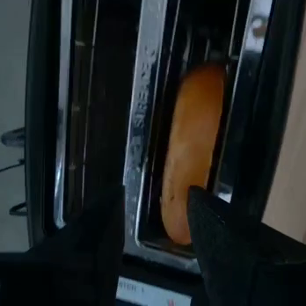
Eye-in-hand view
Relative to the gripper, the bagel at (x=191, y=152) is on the right.
